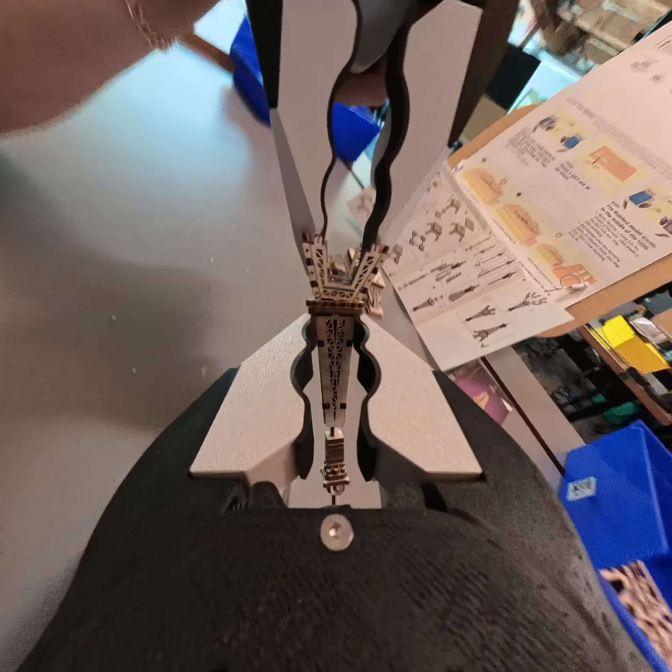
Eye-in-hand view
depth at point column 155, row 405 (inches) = 6.8
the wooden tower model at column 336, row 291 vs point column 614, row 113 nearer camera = wooden tower model at column 336, row 291
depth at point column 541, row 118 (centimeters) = 43.5
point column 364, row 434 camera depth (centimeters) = 7.2
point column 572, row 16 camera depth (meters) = 4.938
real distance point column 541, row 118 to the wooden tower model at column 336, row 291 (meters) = 0.542
